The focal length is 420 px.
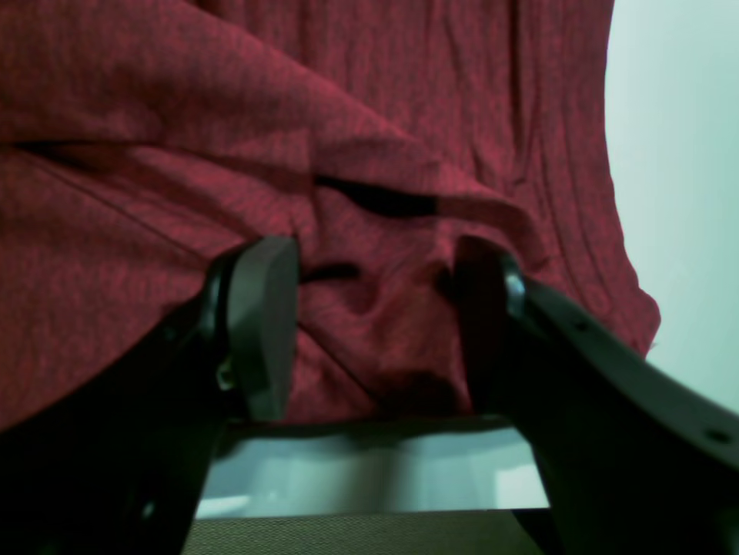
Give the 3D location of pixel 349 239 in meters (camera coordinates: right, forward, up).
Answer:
(-0.005, 0.115, 0.010)

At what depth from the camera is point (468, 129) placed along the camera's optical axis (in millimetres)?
122

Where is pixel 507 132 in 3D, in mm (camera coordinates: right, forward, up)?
(41, 124, 43)

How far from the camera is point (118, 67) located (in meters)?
0.107

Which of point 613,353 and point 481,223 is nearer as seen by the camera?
point 613,353

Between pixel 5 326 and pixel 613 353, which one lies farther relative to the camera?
pixel 5 326

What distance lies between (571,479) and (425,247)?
6.3 cm

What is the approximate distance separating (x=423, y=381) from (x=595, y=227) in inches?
2.76

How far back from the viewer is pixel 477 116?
0.402 feet

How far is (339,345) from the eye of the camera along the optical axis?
0.108m

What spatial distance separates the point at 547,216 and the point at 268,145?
0.082m

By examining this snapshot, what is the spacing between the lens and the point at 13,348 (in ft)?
0.340

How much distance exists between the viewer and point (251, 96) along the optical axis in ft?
0.368

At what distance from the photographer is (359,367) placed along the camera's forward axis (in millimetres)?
108

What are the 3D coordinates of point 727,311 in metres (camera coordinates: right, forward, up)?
(0.136, 0.158, -0.013)

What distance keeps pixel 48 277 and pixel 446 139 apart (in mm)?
110

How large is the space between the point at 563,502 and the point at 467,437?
67 mm

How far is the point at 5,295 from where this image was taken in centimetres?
10.3

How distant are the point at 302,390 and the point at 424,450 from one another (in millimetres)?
53

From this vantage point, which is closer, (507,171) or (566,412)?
(566,412)

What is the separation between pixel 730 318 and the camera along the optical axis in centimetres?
15.9
